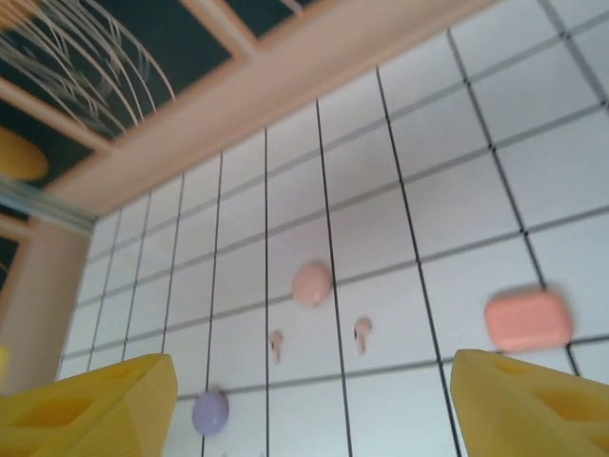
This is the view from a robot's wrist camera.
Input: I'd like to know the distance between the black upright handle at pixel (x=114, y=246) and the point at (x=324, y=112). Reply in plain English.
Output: I can't spot any black upright handle.
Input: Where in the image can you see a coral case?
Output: (x=527, y=321)
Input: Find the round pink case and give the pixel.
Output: (x=311, y=284)
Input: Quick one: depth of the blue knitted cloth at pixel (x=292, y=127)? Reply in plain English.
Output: I can't answer that: there isn't a blue knitted cloth in the photo.
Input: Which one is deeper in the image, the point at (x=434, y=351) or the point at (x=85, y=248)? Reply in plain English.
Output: The point at (x=85, y=248) sits farther back.
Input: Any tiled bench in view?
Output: Yes.
